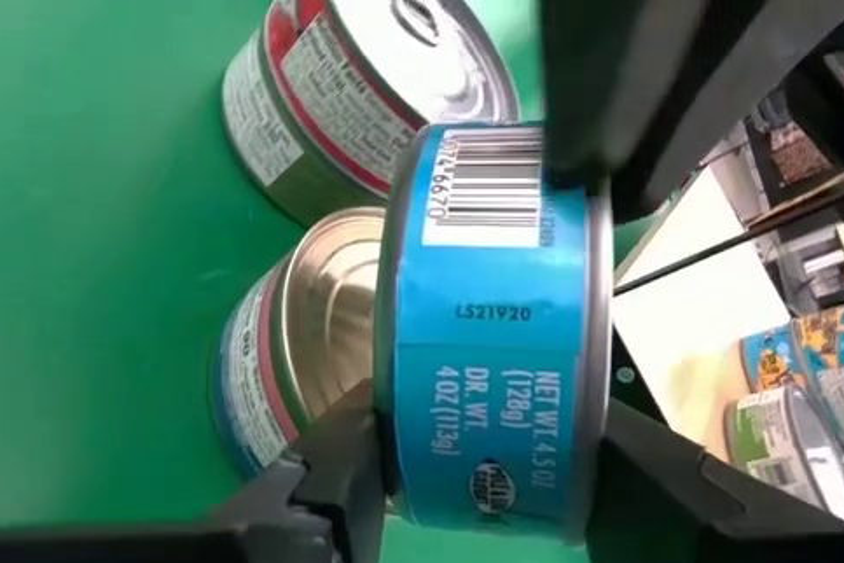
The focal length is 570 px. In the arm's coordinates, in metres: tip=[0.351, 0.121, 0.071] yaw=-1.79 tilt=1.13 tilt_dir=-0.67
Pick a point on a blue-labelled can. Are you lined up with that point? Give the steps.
Blue-labelled can: pixel (495, 315)
Where the gripper would land if it went straight down: (271, 491)
Gap right in the image ≈ -0.023 m (measured in the arm's xy plane; from this camera angle, the point appears right of the landing spot)
Gap up in the image ≈ -0.001 m
Image right, in the arm's axes = (cos(yaw), sin(yaw)) = (cos(-1.79), sin(-1.79)) = (-0.217, -0.976)
Image up, in the arm's axes = (-sin(yaw), cos(yaw)) = (0.976, -0.217)
Move = gap right × image right + gap up × image up = -0.023 × (-0.217, -0.976) + (-0.001) × (0.976, -0.217) = (0.004, 0.023) m
New position = tip + move = (0.351, 0.121) + (0.004, 0.023) = (0.355, 0.144) m
Distance to move = √(0.004² + 0.023²) = 0.023 m
Lined up (within 0.02 m)? 0.023 ≥ 0.02, so no
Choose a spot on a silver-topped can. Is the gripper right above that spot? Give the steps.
Silver-topped can: pixel (294, 333)
Where the gripper would land if it went straight down: (271, 491)
Gap right in the image ≈ -0.026 m (measured in the arm's xy plane; from this camera angle, the point appears right of the landing spot)
Gap up in the image ≈ 0.019 m
Image right, in the arm's axes = (cos(yaw), sin(yaw)) = (cos(-1.79), sin(-1.79)) = (-0.217, -0.976)
Image up, in the arm's axes = (-sin(yaw), cos(yaw)) = (0.976, -0.217)
Move = gap right × image right + gap up × image up = -0.026 × (-0.217, -0.976) + 0.019 × (0.976, -0.217) = (0.024, 0.021) m
New position = tip + move = (0.351, 0.121) + (0.024, 0.021) = (0.375, 0.142) m
Distance to move = √(0.024² + 0.021²) = 0.032 m
Lined up (within 0.02 m)? 0.032 ≥ 0.02, so no
